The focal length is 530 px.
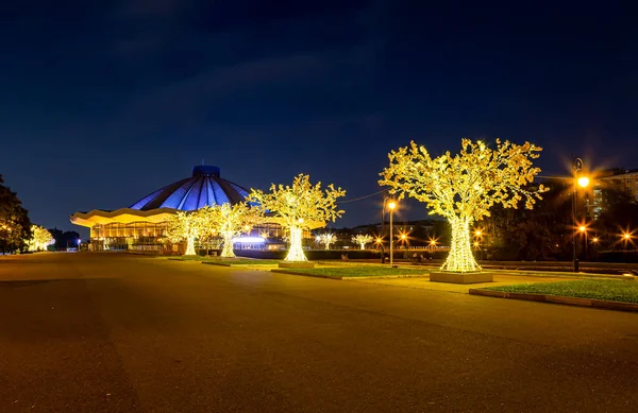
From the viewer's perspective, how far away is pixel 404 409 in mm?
5070

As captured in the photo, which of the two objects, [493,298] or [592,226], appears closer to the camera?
[493,298]

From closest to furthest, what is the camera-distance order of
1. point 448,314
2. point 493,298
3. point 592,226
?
point 448,314 < point 493,298 < point 592,226

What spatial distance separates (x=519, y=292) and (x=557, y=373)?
30.6 feet

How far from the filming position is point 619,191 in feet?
215

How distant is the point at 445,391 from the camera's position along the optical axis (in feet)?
18.6

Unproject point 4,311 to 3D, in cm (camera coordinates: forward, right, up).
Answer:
(1277, -763, -256)

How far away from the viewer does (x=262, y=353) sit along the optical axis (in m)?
7.69

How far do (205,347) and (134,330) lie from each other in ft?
8.07

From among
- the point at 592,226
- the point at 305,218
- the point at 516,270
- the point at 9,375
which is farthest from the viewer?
the point at 592,226

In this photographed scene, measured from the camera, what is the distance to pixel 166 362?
23.5ft

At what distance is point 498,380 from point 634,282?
1474cm

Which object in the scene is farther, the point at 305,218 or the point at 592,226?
the point at 592,226

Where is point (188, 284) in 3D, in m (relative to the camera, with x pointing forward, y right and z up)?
(21.25, -5.26, -3.13)

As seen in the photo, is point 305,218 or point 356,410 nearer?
point 356,410

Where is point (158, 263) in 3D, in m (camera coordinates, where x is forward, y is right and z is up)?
(42.84, -13.03, -4.67)

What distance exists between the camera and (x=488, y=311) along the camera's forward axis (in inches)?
486

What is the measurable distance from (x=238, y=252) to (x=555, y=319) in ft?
189

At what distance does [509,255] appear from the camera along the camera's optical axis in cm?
4978

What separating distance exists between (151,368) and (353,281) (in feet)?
50.9

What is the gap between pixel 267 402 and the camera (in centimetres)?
531

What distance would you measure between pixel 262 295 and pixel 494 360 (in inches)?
393

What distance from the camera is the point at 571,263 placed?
33844 millimetres
